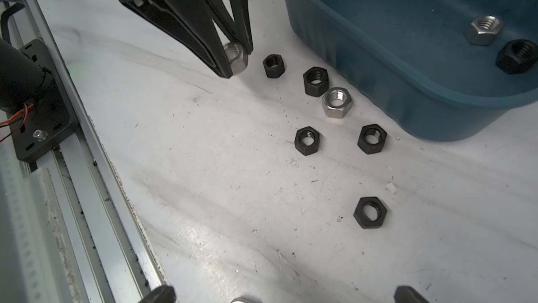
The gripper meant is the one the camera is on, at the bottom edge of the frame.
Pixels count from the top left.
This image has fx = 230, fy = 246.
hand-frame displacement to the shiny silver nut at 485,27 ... right: 184 mm / up: 104 mm / forward: 182 mm
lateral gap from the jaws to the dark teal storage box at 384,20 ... right: 105 mm
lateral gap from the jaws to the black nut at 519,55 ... right: 199 mm
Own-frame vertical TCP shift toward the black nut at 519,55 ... up
